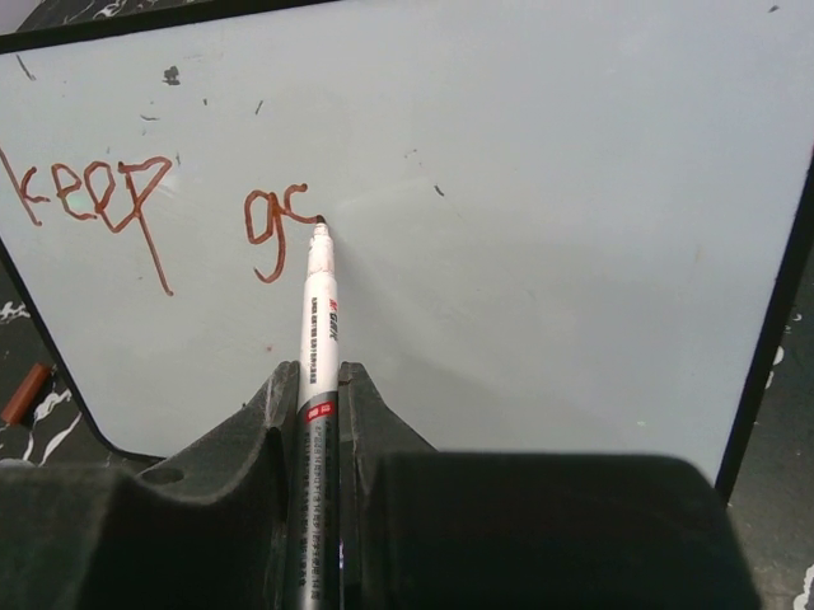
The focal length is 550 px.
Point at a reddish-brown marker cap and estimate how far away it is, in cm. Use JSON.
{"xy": [38, 375], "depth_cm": 37.0}
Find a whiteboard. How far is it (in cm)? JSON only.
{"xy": [547, 151], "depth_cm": 15.4}
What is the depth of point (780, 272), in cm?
15.2
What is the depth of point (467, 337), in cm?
19.6
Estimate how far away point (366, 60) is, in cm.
15.5
